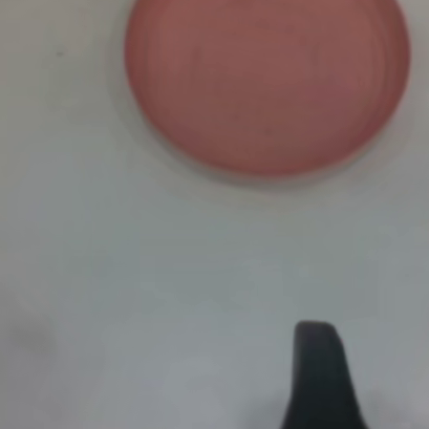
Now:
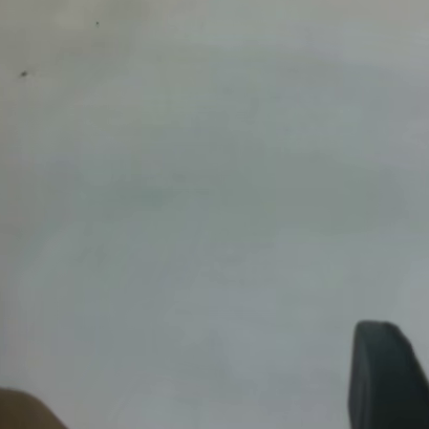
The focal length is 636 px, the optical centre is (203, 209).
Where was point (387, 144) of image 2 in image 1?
[373, 227]
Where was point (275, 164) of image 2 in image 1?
[248, 239]
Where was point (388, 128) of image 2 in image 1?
[376, 209]
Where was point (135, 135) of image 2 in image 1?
[95, 190]
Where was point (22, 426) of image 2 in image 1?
out of view
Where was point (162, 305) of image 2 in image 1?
[108, 396]
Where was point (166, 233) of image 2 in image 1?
[120, 310]
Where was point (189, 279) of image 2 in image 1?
[141, 367]
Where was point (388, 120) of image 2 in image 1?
[376, 199]
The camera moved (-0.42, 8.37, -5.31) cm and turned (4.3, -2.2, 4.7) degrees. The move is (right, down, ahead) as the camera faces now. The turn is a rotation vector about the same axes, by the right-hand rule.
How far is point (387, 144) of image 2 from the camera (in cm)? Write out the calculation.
Same point in image 1: (373, 227)
Lens distortion: small
Without the rotation = (373, 227) rotated by (-4.3, 2.2, -4.7) degrees = (403, 260)
Shift in y = 260 - 144 = 116 px
Pixels from centre = 260 - 209 = 51 px
Depth = (focal length * move down - pixels from centre * move ahead) / shift = (636 * 8.37 - 51 * (-5.31)) / 116 = (5323.32 - (-270.81)) / 116 = 5594.13 / 116 = 48.2 cm
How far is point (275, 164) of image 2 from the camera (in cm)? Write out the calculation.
Same point in image 1: (248, 239)
Lens distortion: small
Without the rotation = (248, 239) rotated by (-4.3, 2.2, -4.7) degrees = (277, 282)
Shift in y = 282 - 164 = 118 px
Pixels from centre = 282 - 209 = 73 px
Depth = (focal length * move down - pixels from centre * move ahead) / shift = (636 * 8.37 - 73 * (-5.31)) / 118 = (5323.32 - (-387.63)) / 118 = 5710.95 / 118 = 48.4 cm
